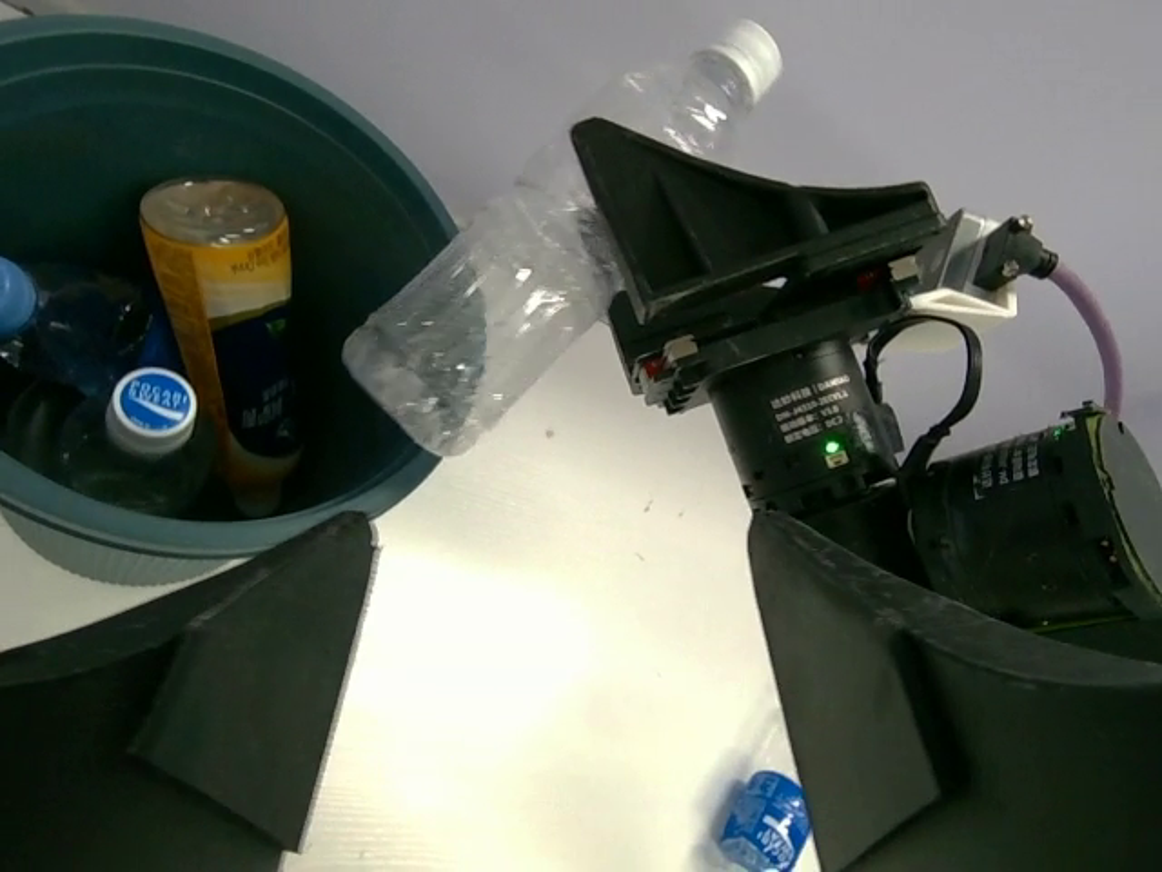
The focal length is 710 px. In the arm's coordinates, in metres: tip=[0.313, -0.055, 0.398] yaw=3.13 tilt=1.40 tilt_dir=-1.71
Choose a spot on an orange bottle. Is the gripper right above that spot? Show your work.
Orange bottle: at (227, 309)
Spot straight below the gripper: (209, 709)
Offset right in the picture ≈ -0.059 m, after correcting for the viewing angle (in raw pixels, the point is right of the landing spot)
Offset up in the picture ≈ 0.166 m
Picture right, in the arm's axes = (cos(yaw), sin(yaw)) = (cos(3.13), sin(3.13)) = (-1.000, 0.012)
Picture up, in the arm's axes = (-sin(yaw), cos(yaw)) = (-0.012, -1.000)
Move = offset right · picture right + offset up · picture up = -0.059 · (-1.000, 0.012) + 0.166 · (-0.012, -1.000) = (0.057, -0.167) m
Target = tip + move = (0.313, -0.055) + (0.057, -0.167) = (0.370, -0.222) m
Length of the move = √(0.057² + (-0.167)²) = 0.176 m
Lined up (within 0.02 m)? 0.176 ≥ 0.02, so no
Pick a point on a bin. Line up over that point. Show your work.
Bin: at (389, 182)
Spot straight below the gripper: (209, 709)
Offset right in the picture ≈ -0.010 m, after correcting for the viewing angle (in raw pixels, the point is right of the landing spot)
Offset up in the picture ≈ 0.223 m
Picture right, in the arm's axes = (cos(yaw), sin(yaw)) = (cos(3.13), sin(3.13)) = (-1.000, 0.012)
Picture up, in the arm's axes = (-sin(yaw), cos(yaw)) = (-0.012, -1.000)
Move = offset right · picture right + offset up · picture up = -0.010 · (-1.000, 0.012) + 0.223 · (-0.012, -1.000) = (0.007, -0.223) m
Target = tip + move = (0.313, -0.055) + (0.007, -0.223) = (0.320, -0.278) m
Length of the move = √(0.007² + (-0.223)²) = 0.223 m
Already lined up (within 0.02 m)? 0.223 ≥ 0.02, so no
